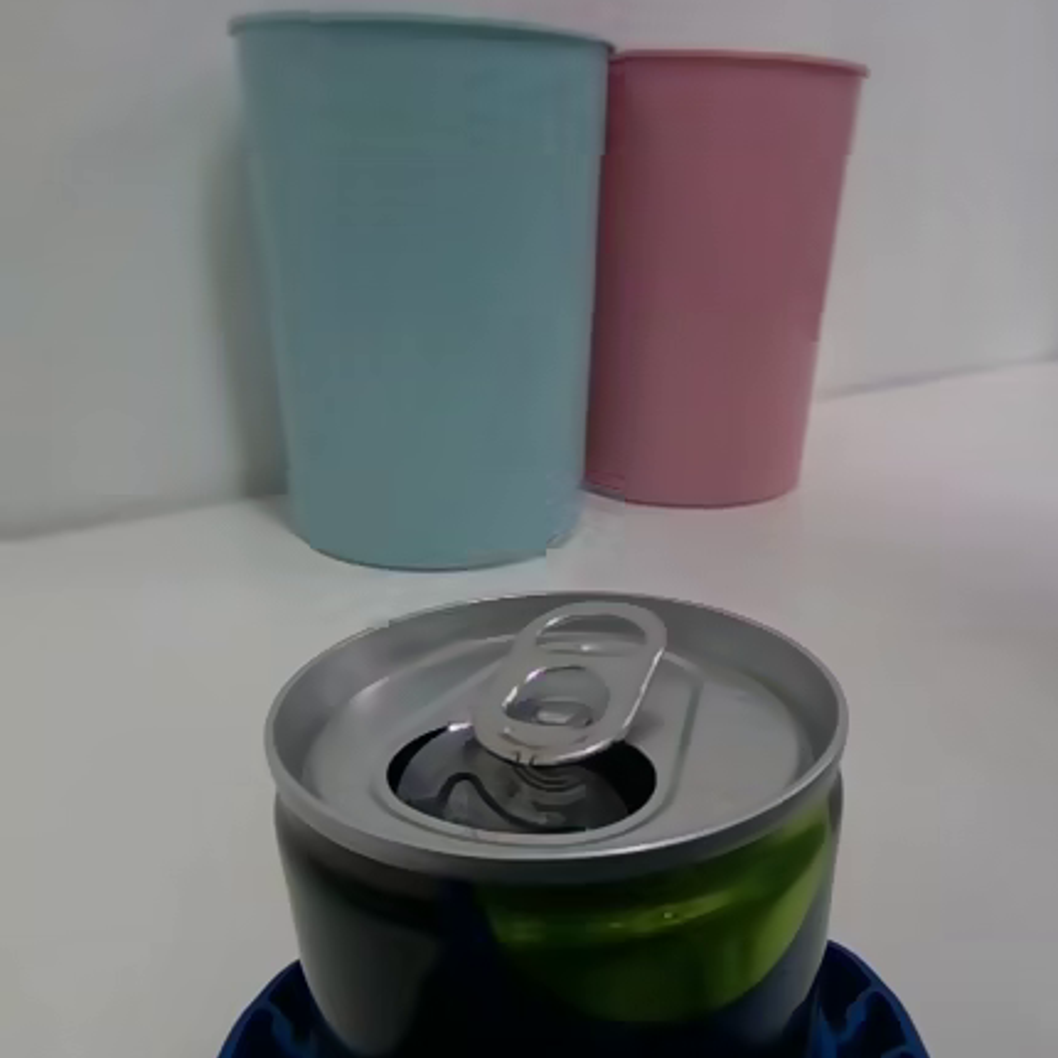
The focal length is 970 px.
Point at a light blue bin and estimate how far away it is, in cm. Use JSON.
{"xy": [426, 242], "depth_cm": 38.8}
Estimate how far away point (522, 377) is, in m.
0.431
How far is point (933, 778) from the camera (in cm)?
31.5
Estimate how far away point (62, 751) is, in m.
0.316
